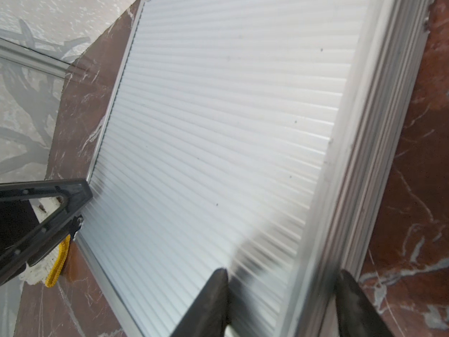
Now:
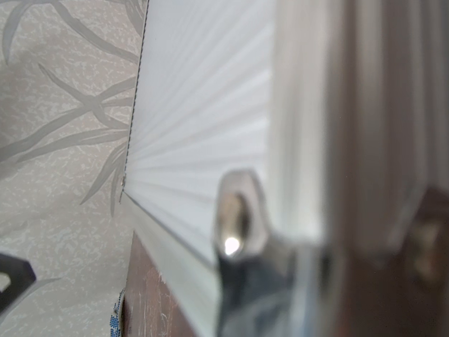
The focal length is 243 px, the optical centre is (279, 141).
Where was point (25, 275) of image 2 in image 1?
moved
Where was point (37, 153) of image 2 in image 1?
out of view
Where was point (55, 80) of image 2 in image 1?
out of view
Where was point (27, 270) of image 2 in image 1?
moved
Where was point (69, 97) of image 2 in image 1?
out of view
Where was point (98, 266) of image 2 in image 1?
out of view
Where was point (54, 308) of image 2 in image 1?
out of view
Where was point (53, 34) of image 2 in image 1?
out of view
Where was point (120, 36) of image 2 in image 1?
out of view
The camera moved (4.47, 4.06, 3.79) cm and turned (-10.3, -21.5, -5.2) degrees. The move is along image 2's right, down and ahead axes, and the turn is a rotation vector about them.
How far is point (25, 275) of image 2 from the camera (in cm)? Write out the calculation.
In image 1: it moved, so can't triangulate
Depth by eye ≈ 16.1 cm
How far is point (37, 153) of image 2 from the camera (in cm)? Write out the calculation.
In image 1: out of view, so can't triangulate
Depth by eye ≈ 53.0 cm
